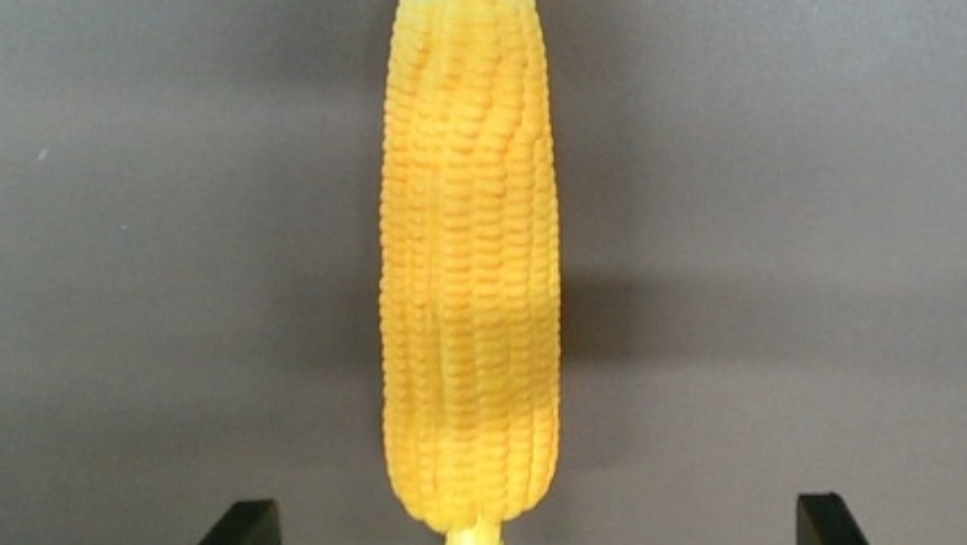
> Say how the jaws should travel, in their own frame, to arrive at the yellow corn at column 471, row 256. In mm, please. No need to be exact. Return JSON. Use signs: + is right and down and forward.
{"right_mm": -22, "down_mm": -35, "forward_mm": 67}
